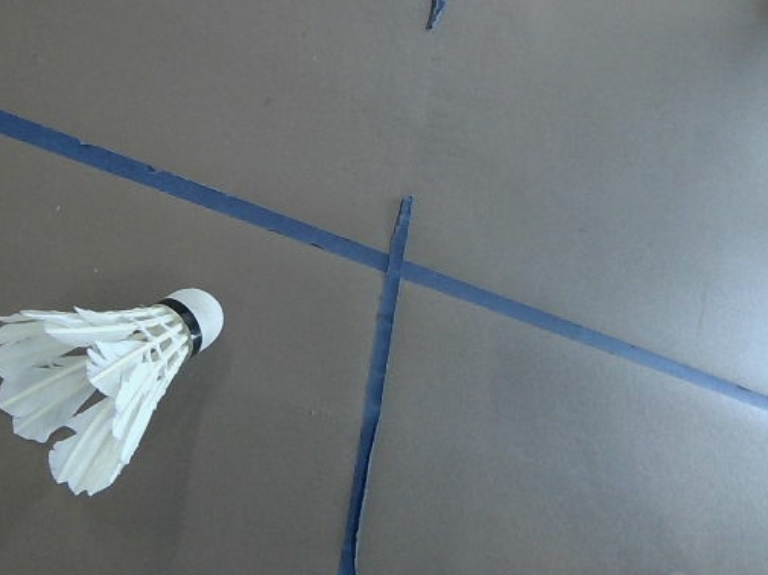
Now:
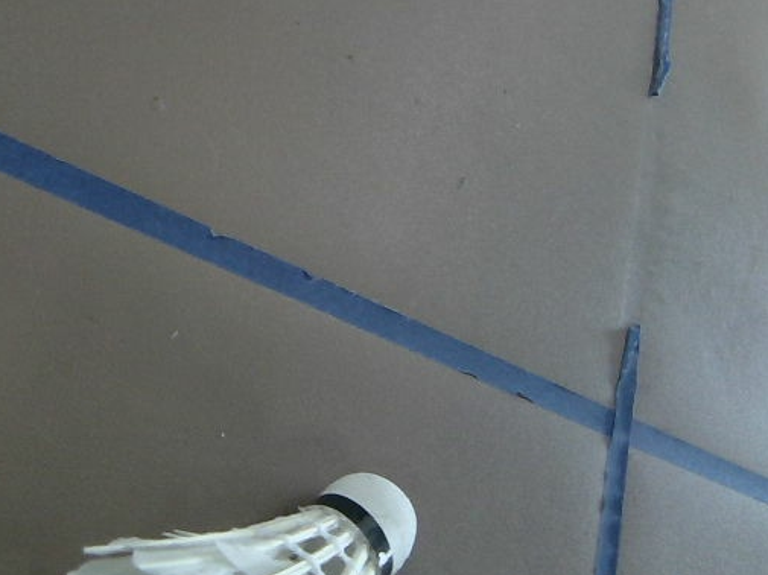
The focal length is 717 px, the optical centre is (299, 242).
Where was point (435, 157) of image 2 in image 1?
[250, 86]
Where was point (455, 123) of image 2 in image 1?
[266, 61]
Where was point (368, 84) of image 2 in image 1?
[195, 35]
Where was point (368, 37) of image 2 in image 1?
[194, 0]
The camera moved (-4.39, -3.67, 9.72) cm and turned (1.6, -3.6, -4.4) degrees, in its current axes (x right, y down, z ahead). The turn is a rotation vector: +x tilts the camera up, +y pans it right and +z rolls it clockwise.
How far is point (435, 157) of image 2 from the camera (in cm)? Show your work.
Match in image 1: (250, 86)
Lens distortion: small
With the camera's turn undone = (250, 86) rotated by (-1.6, 3.6, 4.4) degrees = (306, 106)
Shift in x = 306 − 435 = -129 px
Pixels from centre = 306 − 299 = 7 px
Depth = (focal length × move right − pixels from centre × move ahead) / shift = (717 × (-4.39) − 7 × 9.72) / (-129) = (-3147.63 − 68.04) / (-129) = -3215.67 / (-129) = 24.9 cm
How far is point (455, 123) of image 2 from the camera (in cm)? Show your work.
Match in image 1: (266, 61)
Lens distortion: small
With the camera's turn undone = (266, 61) rotated by (-1.6, 3.6, 4.4) degrees = (324, 82)
Shift in x = 324 − 455 = -131 px
Pixels from centre = 324 − 299 = 25 px
Depth = (focal length × move right − pixels from centre × move ahead) / shift = (717 × (-4.39) − 25 × 9.72) / (-131) = (-3147.63 − 243) / (-131) = -3390.63 / (-131) = 25.9 cm
